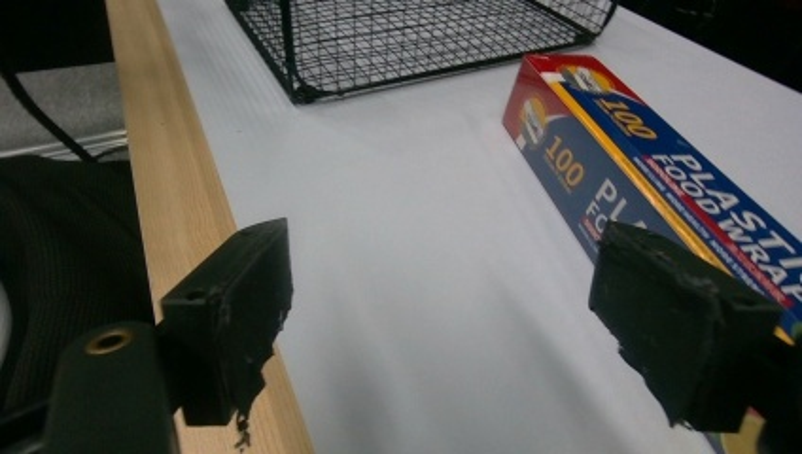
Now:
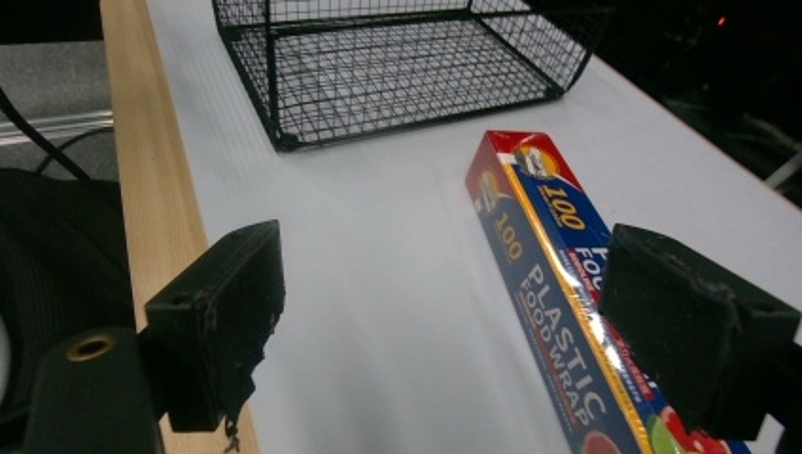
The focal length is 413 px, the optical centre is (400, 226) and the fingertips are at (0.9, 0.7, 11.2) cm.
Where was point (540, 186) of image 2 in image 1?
[596, 100]
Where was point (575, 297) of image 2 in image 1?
[664, 203]
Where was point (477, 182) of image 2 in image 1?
[518, 116]
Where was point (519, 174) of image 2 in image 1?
[570, 91]
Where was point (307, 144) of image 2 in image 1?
[326, 94]
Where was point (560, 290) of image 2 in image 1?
[643, 198]
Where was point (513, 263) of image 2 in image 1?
[573, 191]
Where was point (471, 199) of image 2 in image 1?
[512, 138]
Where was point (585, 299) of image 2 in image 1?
[676, 204]
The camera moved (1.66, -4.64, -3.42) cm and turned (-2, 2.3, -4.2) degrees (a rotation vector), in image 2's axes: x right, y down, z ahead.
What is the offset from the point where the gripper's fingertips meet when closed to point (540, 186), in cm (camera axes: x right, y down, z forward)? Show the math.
Same point in image 1: (596, 100)
Lens distortion: small
Corrected for the turn = (596, 100) rotated by (2, -2.3, 4.2) degrees = (587, 101)
Shift in y = 101 − 186 = -85 px
Pixels from centre = 101 − 226 = -125 px
Depth = (focal length × move down − pixels from centre × move ahead) / shift = (413 × (-4.64) − (-125) × (-3.42)) / (-85) = (-1916.32 − 427.5) / (-85) = -2343.82 / (-85) = 27.6 cm
Right of the camera = (x − centre x) × depth / focal length = (540 − 400) × 27.6 / 413 = 9.4 cm
Down from the camera = (y − centre y) × depth / focal length = (186 − 226) × 27.6 / 413 = -2.7 cm
Offset = (right, down, depth) − fingertips = (9.4, -2.7, 27.6) − (0.9, 0.7, 11.2) = (8.5, -3.4, 16.4) cm
Between the fingers? no
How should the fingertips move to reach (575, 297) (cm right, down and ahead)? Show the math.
Same point in image 1: (664, 203)
Lens distortion: small
Corrected for the turn = (664, 203) rotated by (2, -2.3, 4.2) degrees = (643, 208)
Shift in y = 208 − 297 = -89 px
Pixels from centre = 208 − 226 = -18 px
Depth = (focal length × move down − pixels from centre × move ahead) / shift = (413 × (-4.64) − (-18) × (-3.42)) / (-89) = (-1916.32 − 61.56) / (-89) = -1977.88 / (-89) = 22.2 cm
Right of the camera = (x − centre x) × depth / focal length = (575 − 400) × 22.2 / 413 = 9.4 cm
Down from the camera = (y − centre y) × depth / focal length = (297 − 226) × 22.2 / 413 = 3.8 cm
Offset = (right, down, depth) − fingertips = (9.4, 3.8, 22.2) − (0.9, 0.7, 11.2) = (8.5, 3.1, 11.0) cm
Between the fingers? no
